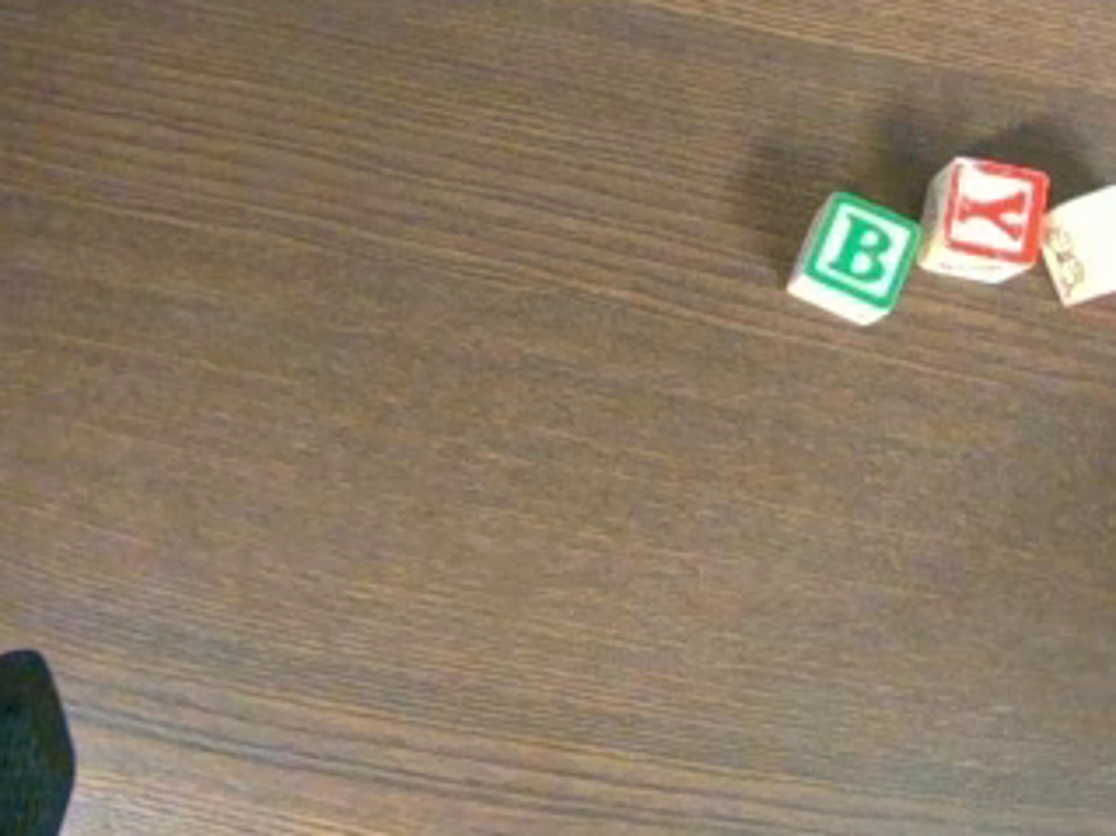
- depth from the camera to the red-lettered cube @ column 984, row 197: 35.2 cm.
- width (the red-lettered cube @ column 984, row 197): 3.6 cm.
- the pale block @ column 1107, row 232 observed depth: 35.2 cm.
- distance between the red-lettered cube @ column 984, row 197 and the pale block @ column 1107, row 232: 4.0 cm.
